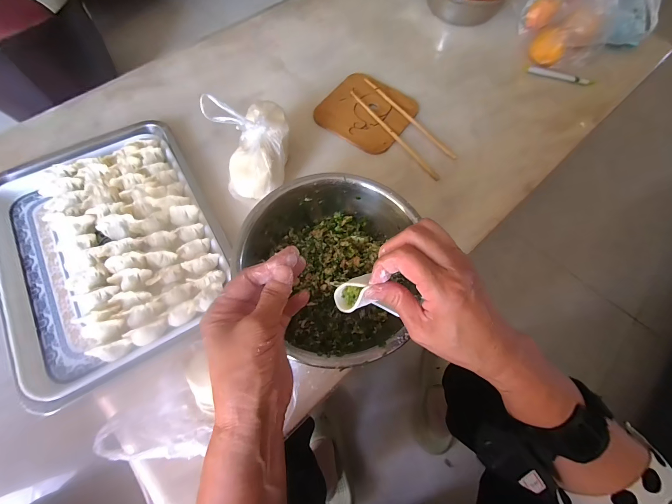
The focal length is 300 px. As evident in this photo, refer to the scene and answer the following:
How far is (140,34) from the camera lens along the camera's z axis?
1172 millimetres

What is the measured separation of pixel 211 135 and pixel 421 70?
1.423 ft

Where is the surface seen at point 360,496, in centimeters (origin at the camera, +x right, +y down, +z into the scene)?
(5.3, 53.8, 65.0)

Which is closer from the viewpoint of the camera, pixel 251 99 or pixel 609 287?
pixel 251 99

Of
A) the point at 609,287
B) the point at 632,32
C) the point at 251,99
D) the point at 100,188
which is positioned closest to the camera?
the point at 100,188

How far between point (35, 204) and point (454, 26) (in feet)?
2.986

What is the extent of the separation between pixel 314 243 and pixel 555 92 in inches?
23.91

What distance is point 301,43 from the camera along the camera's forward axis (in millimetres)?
625

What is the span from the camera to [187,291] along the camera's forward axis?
397 millimetres

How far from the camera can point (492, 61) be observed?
703 mm

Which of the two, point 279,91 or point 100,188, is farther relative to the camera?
point 279,91

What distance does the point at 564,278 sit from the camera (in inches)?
34.77

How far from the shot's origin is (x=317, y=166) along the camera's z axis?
1.705 feet

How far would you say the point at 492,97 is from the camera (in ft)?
1.981

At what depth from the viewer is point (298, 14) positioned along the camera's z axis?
66.9 cm

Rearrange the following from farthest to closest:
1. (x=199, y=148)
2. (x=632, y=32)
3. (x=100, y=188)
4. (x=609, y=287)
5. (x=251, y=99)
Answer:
(x=609, y=287), (x=632, y=32), (x=251, y=99), (x=199, y=148), (x=100, y=188)

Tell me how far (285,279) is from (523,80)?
695 millimetres

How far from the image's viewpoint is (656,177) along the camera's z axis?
1.084 m

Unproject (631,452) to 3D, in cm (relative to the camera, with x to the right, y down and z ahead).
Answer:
(22.8, 15.5, 22.8)

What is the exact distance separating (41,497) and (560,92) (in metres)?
1.454

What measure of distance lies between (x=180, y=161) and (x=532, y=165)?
1.993 ft

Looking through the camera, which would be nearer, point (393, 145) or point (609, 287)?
point (393, 145)

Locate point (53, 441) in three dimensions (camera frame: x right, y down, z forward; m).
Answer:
(-0.765, 0.514, 0.800)
